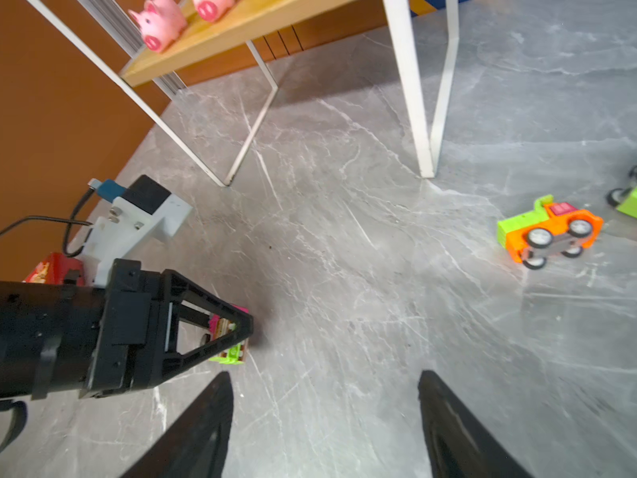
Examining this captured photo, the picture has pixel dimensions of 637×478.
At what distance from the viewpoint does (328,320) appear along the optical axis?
0.234 metres

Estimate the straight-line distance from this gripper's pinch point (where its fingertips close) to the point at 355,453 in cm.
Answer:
12.5

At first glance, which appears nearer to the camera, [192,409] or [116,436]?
[192,409]

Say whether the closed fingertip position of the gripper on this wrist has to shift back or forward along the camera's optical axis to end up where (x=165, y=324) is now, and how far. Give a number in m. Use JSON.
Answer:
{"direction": "forward", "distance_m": 0.073}

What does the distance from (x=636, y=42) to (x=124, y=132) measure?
0.876m

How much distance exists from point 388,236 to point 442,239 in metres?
0.046

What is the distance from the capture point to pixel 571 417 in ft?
0.480

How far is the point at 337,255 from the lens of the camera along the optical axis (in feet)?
0.851

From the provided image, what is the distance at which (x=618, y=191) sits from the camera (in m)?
0.177

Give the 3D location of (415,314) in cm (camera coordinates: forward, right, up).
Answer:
(20.5, 7.5, -5.3)

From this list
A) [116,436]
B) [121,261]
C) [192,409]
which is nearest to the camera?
[192,409]

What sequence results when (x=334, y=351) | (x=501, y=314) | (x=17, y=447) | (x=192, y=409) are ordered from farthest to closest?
(x=17, y=447) → (x=334, y=351) → (x=501, y=314) → (x=192, y=409)

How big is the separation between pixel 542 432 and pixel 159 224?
0.278 m

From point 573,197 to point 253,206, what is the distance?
1.030ft

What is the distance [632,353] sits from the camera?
0.146 meters

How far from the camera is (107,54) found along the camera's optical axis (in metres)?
0.617

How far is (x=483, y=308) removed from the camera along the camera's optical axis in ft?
0.613

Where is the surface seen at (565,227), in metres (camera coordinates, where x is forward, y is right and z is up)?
(0.161, 0.153, 0.007)

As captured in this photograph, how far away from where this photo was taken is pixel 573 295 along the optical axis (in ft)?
0.550

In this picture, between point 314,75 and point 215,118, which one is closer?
point 314,75

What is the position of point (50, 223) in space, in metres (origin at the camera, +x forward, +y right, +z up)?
(0.573, -0.559, 0.031)

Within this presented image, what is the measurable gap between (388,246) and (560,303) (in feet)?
0.396

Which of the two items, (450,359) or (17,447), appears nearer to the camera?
(450,359)

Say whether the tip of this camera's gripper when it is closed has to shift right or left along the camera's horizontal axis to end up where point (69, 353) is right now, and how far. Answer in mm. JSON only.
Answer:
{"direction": "left", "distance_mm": 135}

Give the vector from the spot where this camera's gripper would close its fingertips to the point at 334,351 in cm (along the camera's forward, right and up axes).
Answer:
(12.4, 1.2, -3.8)

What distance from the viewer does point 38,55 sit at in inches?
20.77

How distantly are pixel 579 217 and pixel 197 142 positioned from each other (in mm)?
543
